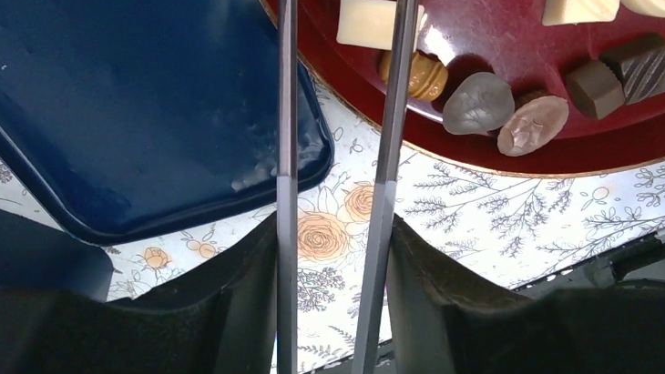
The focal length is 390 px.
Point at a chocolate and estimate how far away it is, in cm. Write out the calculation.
Position in the image: (641, 61)
Edges: (633, 41), (653, 96)
Size in pixels = √((653 − 633)² + (96 − 41)²) = 59 px
Physical size ≈ 2.8 cm
Depth = focal length × physical size / size in pixels = 390 × 2.8 / 59 = 18.5 cm
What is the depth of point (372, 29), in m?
0.174
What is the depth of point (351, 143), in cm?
22.3
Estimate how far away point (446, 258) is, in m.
0.097
